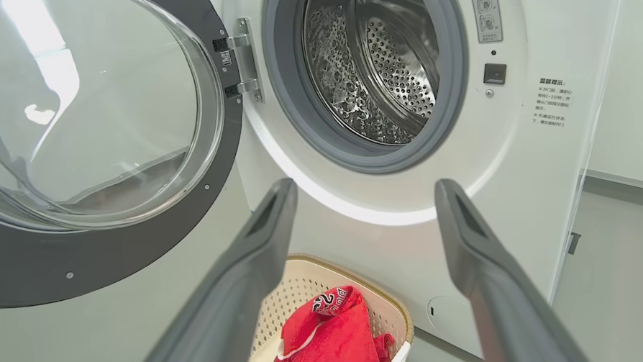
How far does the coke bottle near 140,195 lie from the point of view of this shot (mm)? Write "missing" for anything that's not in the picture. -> missing
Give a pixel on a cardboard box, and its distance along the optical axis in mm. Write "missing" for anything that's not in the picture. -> missing
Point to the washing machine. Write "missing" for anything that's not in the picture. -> 539,6
